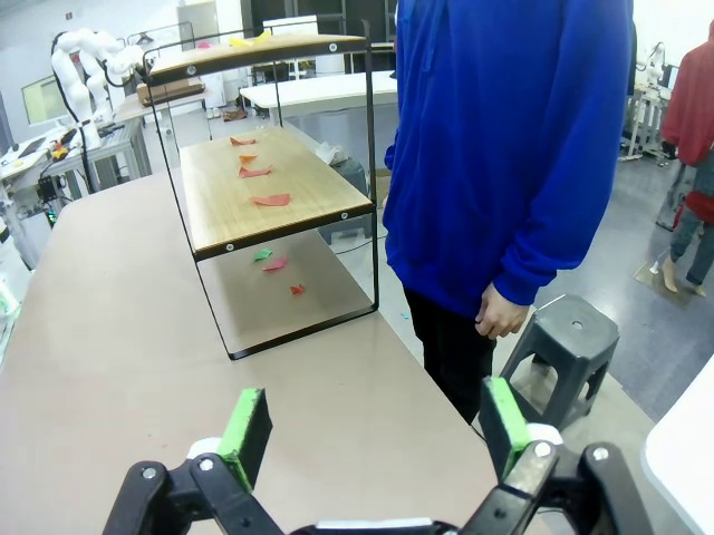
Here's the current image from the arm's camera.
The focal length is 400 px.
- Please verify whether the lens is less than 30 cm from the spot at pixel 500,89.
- No
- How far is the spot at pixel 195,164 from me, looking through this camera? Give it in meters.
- Roughly 0.598 m
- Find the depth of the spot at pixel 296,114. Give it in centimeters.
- Roughly 170.9 cm
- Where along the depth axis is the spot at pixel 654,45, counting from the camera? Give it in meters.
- Roughly 2.870 m
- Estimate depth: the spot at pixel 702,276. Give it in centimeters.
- Roughly 168.6 cm
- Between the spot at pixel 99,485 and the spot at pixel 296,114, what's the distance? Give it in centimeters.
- Roughly 168.8 cm
